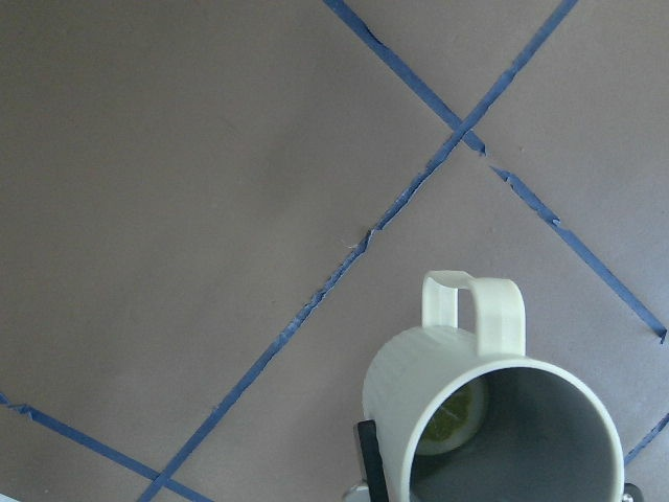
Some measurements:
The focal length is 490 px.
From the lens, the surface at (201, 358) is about 0.40 meters away.
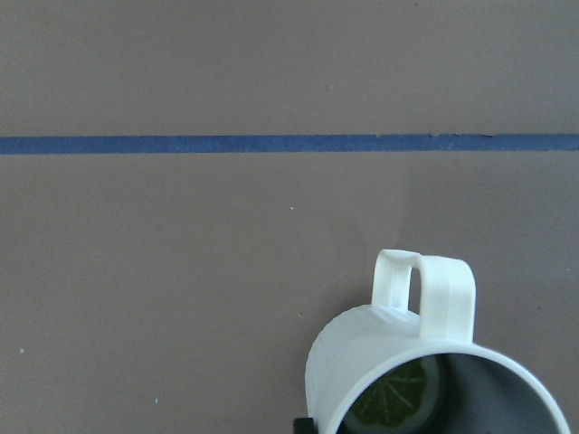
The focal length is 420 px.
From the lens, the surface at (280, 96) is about 0.24 meters away.
